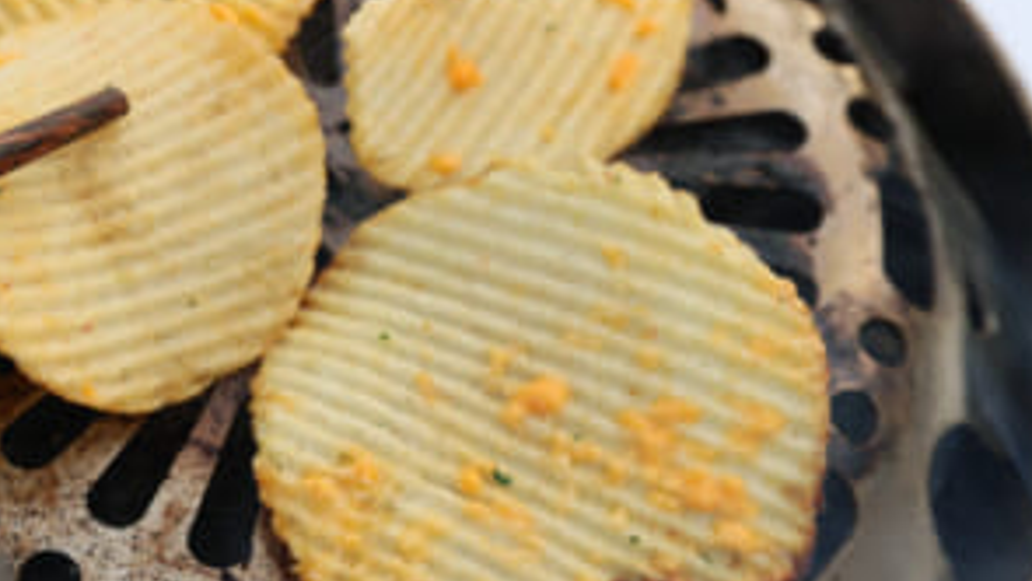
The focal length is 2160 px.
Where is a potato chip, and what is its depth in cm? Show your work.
Pixel: (540, 432)
Opposite edges: (302, 572), (792, 292)
Size in the image = √((792 - 302)² + (572 - 292)²) = 564 px
Real size ≈ 5.1 cm
Depth = focal length × real size / size in the image = 2160 × 5.1 / 564 = 19.5 cm
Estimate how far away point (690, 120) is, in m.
0.22
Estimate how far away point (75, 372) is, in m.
0.19
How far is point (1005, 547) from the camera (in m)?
0.22
